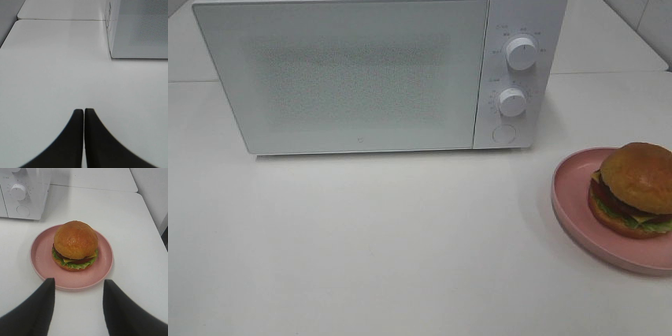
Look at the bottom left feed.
For the fingertips to be even with the pink plate at 39,259, the arm must advance 29 centimetres.
Relative to my fingers, the pink plate at 39,259 is on my left.
